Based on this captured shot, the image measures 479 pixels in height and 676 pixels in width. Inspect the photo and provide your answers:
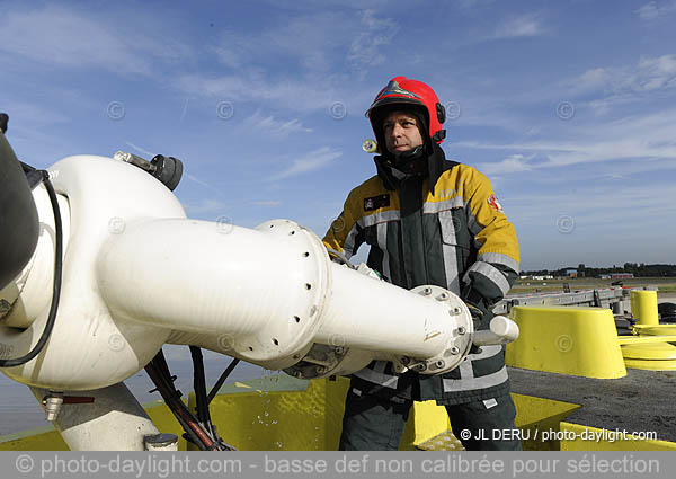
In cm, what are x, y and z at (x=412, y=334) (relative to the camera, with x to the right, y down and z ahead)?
(22, 28, 150)

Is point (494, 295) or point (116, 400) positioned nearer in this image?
point (116, 400)

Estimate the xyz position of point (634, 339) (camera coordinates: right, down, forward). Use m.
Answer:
(2.54, 0.86, 4.40)

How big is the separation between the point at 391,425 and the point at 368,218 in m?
0.89

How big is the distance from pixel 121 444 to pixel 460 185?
1.49 meters

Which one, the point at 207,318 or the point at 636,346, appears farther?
the point at 636,346

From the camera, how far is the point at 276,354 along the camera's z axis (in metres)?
1.14

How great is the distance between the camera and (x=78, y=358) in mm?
1056

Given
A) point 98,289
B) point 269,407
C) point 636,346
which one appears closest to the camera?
point 98,289

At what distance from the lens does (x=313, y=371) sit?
1666mm

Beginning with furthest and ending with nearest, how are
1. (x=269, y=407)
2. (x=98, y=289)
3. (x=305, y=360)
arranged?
(x=269, y=407) > (x=305, y=360) > (x=98, y=289)

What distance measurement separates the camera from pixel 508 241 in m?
1.92

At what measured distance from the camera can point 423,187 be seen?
7.21ft

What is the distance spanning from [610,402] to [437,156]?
1.71 metres

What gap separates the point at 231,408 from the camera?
3057mm

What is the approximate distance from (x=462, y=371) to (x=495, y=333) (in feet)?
1.69

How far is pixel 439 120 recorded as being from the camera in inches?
85.0

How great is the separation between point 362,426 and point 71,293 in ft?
4.69

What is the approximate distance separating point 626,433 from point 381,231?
1.29 meters

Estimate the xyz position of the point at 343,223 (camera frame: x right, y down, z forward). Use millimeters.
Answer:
(24, -74, 2418)

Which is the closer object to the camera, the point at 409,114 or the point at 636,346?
the point at 409,114

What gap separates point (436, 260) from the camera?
2.10 m

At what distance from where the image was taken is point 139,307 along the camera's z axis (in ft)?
3.34
